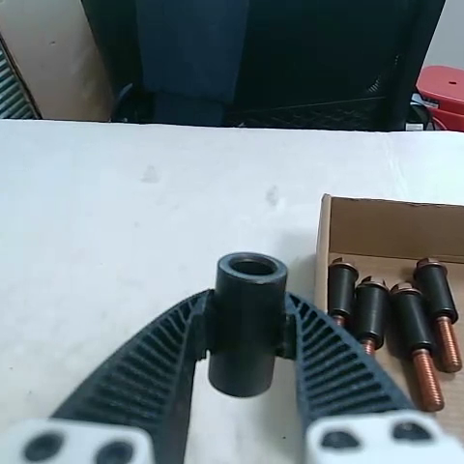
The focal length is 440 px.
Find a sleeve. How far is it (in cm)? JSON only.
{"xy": [248, 339], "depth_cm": 12.6}
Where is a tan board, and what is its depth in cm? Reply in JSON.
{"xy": [47, 59], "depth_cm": 121.9}
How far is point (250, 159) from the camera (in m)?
0.407
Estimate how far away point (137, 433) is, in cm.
7.4
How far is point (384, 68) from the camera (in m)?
0.631
